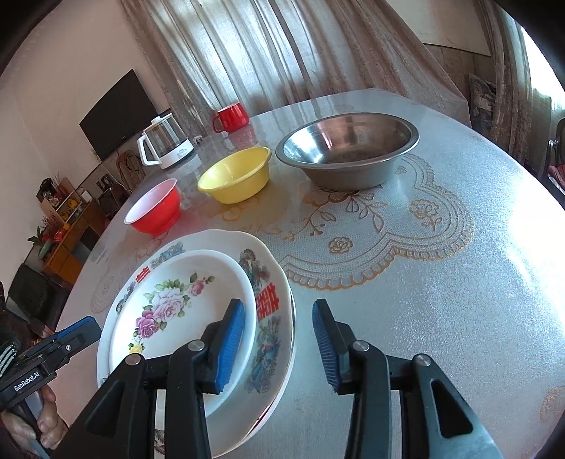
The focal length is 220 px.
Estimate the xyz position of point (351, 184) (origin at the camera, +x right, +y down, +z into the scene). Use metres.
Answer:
(0.077, -0.064, 0.209)

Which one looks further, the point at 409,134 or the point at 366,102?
the point at 366,102

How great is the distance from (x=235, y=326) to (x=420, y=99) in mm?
1827

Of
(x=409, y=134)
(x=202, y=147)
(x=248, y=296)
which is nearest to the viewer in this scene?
(x=248, y=296)

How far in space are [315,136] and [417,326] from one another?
25.9cm

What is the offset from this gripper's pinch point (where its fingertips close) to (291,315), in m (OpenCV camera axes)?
(0.006, 0.000, -0.017)

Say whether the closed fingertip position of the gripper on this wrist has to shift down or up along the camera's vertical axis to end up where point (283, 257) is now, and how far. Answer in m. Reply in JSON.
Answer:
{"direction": "up", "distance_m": 0.027}

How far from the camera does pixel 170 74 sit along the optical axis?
4.046 feet

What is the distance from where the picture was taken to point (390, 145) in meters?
0.218

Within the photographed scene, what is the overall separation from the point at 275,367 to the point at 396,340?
8.1cm

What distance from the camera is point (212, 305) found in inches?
6.53

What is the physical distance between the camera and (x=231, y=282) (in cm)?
15.5

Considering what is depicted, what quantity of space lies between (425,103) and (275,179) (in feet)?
5.461

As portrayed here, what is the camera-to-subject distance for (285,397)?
0.117 metres

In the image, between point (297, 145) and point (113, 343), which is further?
point (297, 145)

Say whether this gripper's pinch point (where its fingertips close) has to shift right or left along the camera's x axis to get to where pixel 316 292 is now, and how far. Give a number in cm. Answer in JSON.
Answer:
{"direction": "right", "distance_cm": 2.9}

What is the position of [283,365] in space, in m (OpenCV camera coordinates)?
(0.003, 0.058, 0.095)

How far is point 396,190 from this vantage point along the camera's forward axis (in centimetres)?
20.7

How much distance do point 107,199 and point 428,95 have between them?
3435mm

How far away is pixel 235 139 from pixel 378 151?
43.6cm

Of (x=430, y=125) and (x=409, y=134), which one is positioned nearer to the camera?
(x=409, y=134)

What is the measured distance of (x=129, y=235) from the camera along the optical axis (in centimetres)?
38.9

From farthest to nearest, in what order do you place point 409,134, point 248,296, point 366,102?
point 366,102 → point 409,134 → point 248,296

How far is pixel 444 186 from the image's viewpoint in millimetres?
184

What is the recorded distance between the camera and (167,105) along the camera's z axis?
1482mm

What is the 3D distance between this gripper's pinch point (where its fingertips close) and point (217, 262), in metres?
0.066

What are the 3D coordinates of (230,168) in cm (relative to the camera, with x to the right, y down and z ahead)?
(-7.6, -12.7, 33.1)
